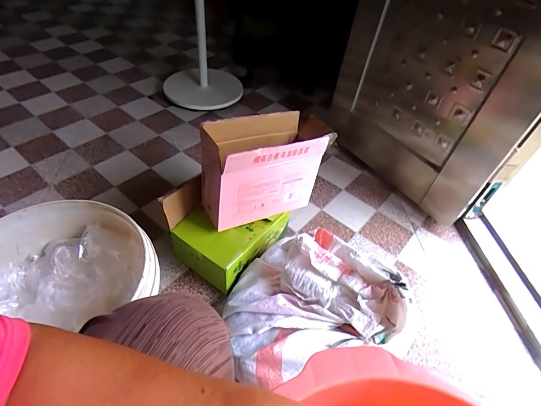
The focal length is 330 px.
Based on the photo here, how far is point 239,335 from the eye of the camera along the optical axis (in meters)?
0.693

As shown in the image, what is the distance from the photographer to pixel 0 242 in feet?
1.744

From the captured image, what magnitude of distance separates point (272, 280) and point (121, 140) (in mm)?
716

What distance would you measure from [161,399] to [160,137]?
1.056m

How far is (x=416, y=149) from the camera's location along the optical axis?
1054 millimetres

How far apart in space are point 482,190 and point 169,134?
3.401 ft

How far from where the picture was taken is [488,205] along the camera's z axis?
1047 millimetres

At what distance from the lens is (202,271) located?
0.836 m

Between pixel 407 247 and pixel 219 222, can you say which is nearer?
pixel 219 222

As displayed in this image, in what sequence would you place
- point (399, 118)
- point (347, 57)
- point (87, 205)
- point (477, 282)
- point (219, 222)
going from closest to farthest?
1. point (87, 205)
2. point (219, 222)
3. point (477, 282)
4. point (399, 118)
5. point (347, 57)

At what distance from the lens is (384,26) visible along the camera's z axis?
100.4 cm

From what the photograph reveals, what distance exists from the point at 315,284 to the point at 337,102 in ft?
3.049

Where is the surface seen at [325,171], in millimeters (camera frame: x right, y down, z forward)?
(203, -117, 1221)

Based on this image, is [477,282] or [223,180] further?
[477,282]

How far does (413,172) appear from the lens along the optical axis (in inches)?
44.40

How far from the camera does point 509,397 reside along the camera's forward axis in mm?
749

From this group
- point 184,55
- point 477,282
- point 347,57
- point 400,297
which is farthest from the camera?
point 184,55

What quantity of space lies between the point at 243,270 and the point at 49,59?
1.124 metres

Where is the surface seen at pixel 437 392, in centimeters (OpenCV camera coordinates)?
(15.7, 17.8, 30.9)

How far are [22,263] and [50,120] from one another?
0.725m

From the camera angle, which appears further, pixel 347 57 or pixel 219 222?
pixel 347 57

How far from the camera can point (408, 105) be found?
1040mm

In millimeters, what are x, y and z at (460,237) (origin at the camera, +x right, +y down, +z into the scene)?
(616, 111, 1064)
